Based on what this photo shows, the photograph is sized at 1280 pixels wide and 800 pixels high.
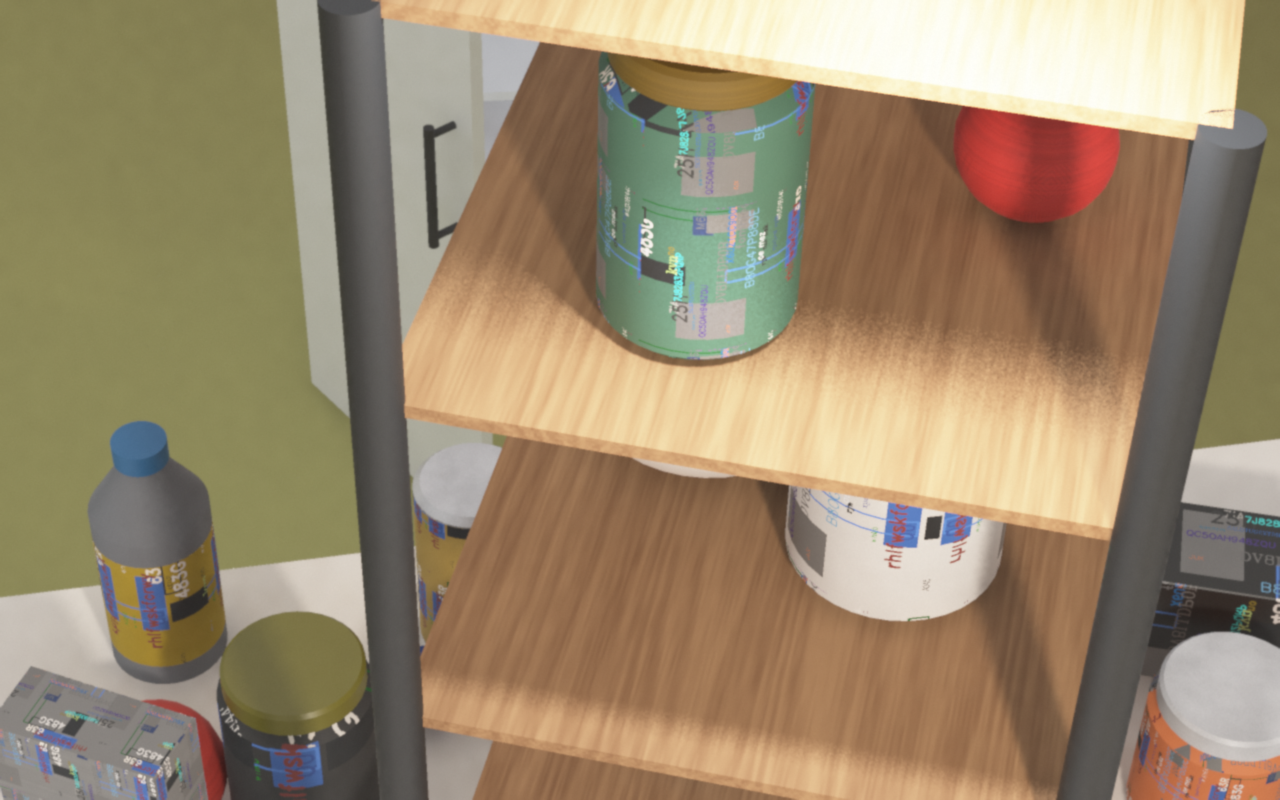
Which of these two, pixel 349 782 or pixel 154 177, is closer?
pixel 349 782

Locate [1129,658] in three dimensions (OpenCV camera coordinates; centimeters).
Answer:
(16.7, 8.8, 86.2)

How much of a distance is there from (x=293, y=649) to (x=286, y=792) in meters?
0.073

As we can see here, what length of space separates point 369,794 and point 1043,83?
0.706 metres

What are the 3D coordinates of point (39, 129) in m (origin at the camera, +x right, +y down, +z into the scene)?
(-0.789, -0.355, 3.326)

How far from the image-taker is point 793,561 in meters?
1.039

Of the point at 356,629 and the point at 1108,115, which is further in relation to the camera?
the point at 356,629

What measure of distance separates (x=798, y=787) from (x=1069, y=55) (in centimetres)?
33.7

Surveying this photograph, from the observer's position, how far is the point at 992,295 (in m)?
0.922

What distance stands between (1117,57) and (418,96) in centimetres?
175.6

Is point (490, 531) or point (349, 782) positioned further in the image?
point (349, 782)

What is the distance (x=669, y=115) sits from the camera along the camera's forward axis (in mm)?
820

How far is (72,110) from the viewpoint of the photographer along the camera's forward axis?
132.19 inches

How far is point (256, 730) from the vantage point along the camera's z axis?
126.5 cm

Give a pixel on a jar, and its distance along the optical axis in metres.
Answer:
(297, 711), 1.255 metres

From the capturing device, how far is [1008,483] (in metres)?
0.850

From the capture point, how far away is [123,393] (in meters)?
2.955

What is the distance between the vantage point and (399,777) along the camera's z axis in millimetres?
998
